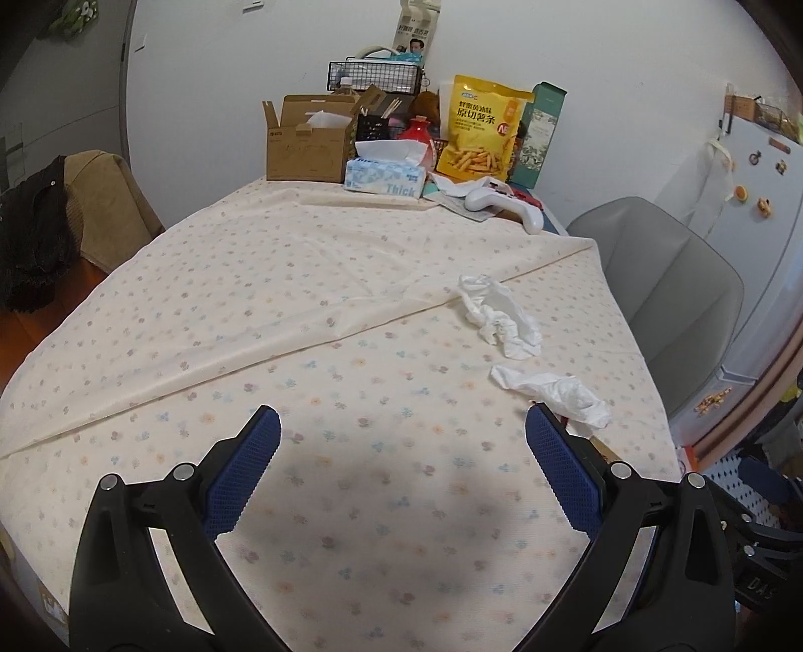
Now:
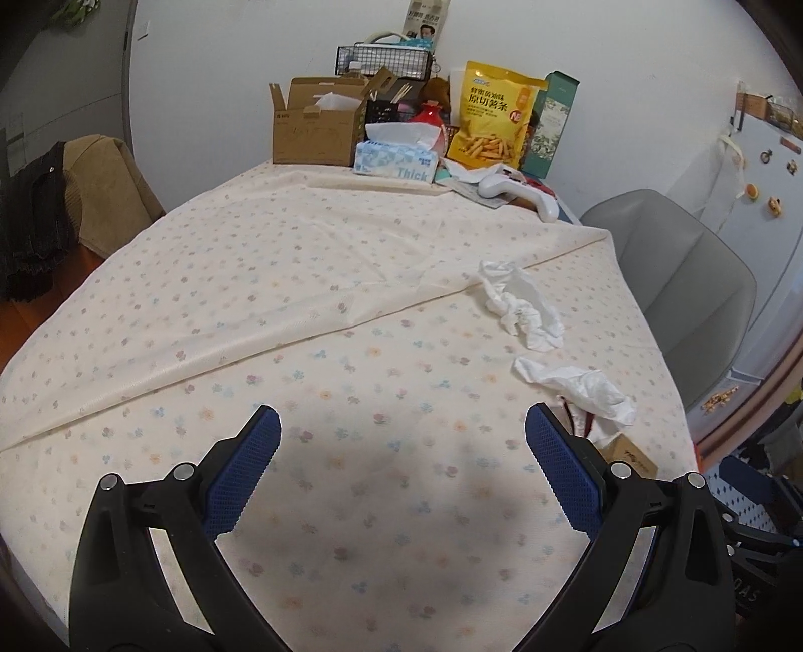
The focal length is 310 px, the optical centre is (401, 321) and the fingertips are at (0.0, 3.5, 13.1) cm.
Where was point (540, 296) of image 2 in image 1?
[516, 308]
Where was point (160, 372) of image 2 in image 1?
[165, 381]
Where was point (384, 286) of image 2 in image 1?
[370, 301]
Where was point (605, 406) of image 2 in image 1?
[576, 410]
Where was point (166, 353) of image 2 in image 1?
[170, 364]
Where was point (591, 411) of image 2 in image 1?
[565, 414]
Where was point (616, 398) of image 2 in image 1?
[586, 403]
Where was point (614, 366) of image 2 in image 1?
[592, 372]
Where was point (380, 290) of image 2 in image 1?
[366, 305]
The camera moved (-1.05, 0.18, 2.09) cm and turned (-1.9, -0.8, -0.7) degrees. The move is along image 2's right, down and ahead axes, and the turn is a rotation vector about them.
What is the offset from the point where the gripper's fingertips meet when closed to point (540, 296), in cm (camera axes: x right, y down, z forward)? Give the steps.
Same point in image 1: (516, 308)
Lens distortion: too large to triangulate
Depth ≈ 24.7 cm
Right of the camera ≈ 12.0 cm
Down from the camera ≈ -2.1 cm
Offset = (right, down, depth) - fingertips = (12.0, -2.1, 24.7) - (0.0, 3.5, 13.1) = (12.0, -5.6, 11.6) cm
Is that point where the fingertips would close? no
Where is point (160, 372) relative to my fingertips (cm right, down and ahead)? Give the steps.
Same point in image 1: (165, 381)
Lens distortion: too large to triangulate
Depth ≈ 16.2 cm
Right of the camera ≈ -16.4 cm
Down from the camera ≈ 3.5 cm
Offset = (right, down, depth) - fingertips = (-16.4, 3.5, 16.2) - (0.0, 3.5, 13.1) = (-16.4, 0.0, 3.1) cm
Is that point where the fingertips would close? no
